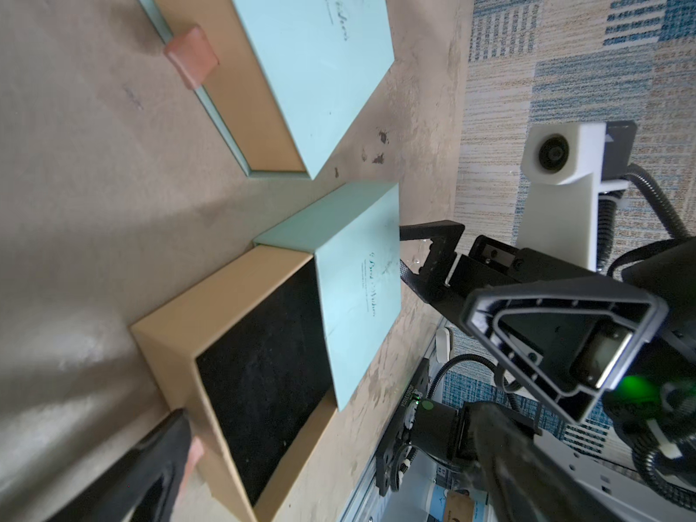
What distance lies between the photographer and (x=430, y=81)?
31.9cm

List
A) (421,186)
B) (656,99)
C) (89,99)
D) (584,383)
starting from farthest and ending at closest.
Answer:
(656,99) > (421,186) > (584,383) > (89,99)

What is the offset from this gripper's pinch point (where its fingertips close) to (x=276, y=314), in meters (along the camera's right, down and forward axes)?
(-0.021, -0.031, 0.005)

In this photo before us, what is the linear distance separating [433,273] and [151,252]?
19.5 cm

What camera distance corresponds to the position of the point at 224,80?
0.09 m

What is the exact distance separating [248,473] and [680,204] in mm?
644

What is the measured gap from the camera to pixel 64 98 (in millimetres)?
69

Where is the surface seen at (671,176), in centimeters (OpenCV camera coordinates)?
(47.2, -11.6, 44.5)

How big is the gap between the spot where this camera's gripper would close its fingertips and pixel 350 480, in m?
0.23

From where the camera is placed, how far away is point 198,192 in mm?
103

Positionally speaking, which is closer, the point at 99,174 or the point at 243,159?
the point at 99,174

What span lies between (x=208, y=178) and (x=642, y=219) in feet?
2.06

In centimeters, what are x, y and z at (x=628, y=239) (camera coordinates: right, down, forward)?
(44.7, -3.3, 48.6)

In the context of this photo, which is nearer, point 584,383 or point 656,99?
point 584,383

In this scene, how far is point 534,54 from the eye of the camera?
48.1 centimetres

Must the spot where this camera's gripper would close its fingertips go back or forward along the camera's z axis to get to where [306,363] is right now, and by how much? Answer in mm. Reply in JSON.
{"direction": "forward", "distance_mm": 25}

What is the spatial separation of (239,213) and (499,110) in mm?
562

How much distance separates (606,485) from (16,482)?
1.462ft

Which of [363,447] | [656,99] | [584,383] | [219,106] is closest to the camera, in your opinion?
[219,106]

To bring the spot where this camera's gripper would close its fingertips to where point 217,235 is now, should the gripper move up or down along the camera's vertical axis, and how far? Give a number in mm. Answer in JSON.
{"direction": "up", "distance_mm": 57}

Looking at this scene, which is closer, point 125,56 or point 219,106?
point 125,56

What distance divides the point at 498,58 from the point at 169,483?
0.65 meters

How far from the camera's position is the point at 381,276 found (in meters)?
0.17

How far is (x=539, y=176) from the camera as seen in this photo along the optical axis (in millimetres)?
183

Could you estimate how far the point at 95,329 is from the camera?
82 millimetres

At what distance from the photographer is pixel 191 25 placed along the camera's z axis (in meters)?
0.08

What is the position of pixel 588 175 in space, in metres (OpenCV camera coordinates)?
(0.135, -0.045, 0.170)
